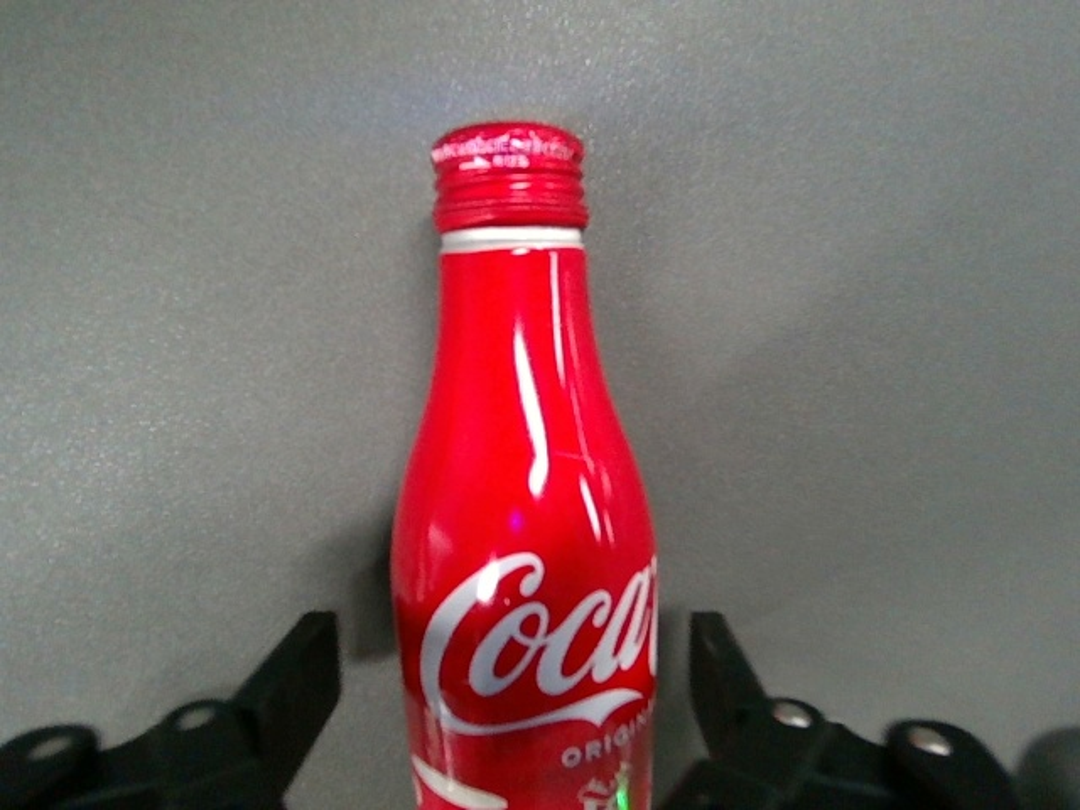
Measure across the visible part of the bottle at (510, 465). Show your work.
Actual span ≈ 4.0 cm
Edges: (409, 465), (635, 465)
Span in the image = 635 − 409 = 226 px
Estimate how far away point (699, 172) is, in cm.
14.6
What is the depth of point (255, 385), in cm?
14.1
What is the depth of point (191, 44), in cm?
13.1
